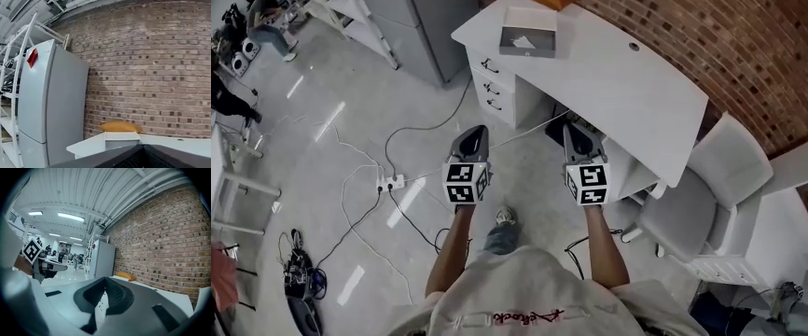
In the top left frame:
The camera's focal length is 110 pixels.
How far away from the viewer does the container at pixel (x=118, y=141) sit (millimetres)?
About 666 mm
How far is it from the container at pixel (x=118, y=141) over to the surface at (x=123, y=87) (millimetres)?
About 627 mm
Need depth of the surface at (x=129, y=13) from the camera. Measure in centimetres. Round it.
About 136 cm
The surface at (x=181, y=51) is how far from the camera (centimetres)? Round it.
About 92 cm
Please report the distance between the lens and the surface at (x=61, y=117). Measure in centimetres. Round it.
About 102 cm
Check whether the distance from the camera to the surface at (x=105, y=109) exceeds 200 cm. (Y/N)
N
